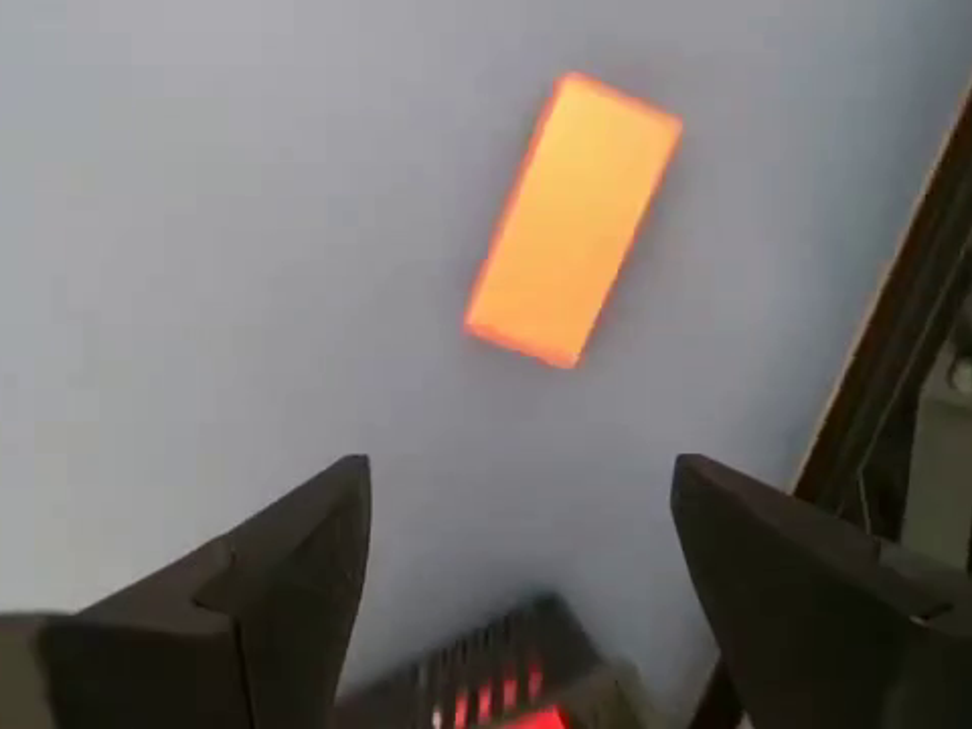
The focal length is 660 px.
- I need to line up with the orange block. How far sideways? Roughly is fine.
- 16 millimetres to the right
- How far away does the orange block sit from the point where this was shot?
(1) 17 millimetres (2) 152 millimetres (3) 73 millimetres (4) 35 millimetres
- 2
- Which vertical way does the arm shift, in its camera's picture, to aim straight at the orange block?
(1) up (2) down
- 1
